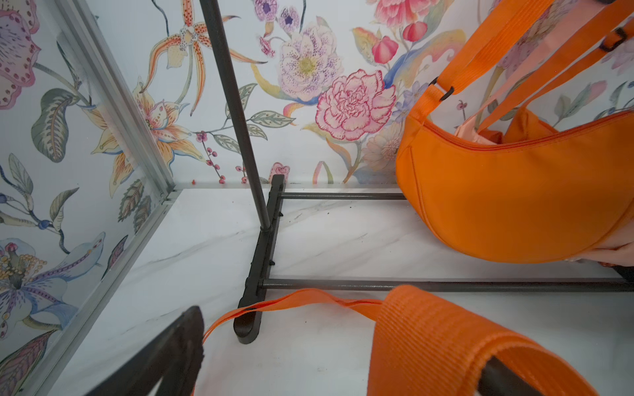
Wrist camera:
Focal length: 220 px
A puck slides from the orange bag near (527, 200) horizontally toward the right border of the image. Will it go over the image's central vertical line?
No
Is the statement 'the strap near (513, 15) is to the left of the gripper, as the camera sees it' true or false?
False
